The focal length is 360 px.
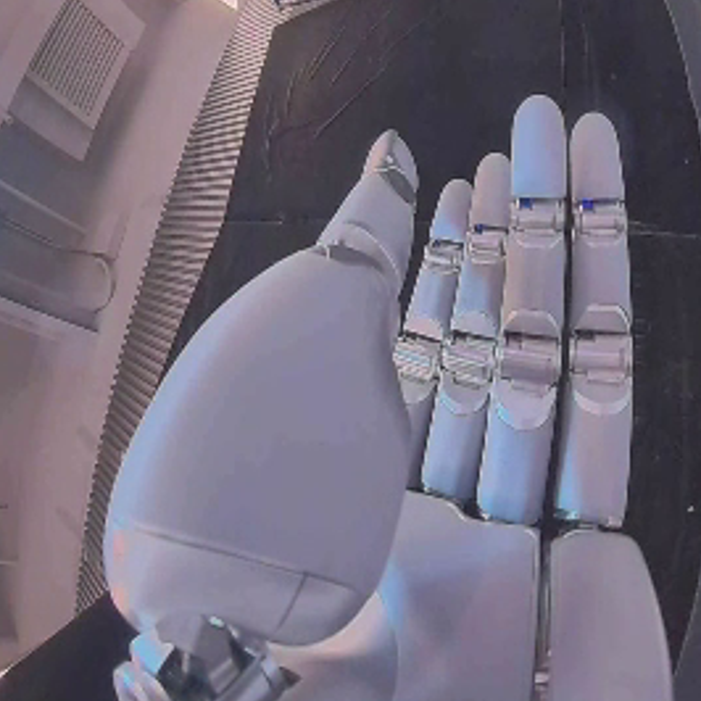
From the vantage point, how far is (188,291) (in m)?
1.15

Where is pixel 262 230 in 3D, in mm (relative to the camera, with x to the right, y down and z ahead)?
(-267, -285, 1031)

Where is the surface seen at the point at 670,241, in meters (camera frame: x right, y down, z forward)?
(0.637, -0.147, 0.529)

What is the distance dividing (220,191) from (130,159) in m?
0.92

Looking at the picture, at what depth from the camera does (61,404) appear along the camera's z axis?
1.41 meters

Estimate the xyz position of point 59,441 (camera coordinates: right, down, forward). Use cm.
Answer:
(-135.3, 39.3, 136.2)

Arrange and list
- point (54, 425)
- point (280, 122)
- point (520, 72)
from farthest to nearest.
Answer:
point (54, 425) > point (280, 122) > point (520, 72)

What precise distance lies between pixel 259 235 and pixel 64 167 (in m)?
1.54

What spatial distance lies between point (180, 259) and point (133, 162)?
0.84m

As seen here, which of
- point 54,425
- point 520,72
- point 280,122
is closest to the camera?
point 520,72

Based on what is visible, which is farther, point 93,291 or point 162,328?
point 93,291

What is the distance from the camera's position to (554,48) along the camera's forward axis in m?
0.69

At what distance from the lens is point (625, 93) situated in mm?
591

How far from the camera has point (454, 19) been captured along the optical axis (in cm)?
84.6

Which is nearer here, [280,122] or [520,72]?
[520,72]

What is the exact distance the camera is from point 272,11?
1293mm

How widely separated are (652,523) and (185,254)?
4.732ft

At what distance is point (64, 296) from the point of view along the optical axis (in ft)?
5.22

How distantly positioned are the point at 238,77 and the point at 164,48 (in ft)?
3.47

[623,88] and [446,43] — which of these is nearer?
[623,88]

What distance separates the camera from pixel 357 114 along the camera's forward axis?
94.4 centimetres

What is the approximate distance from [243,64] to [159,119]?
626mm

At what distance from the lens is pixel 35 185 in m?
1.42
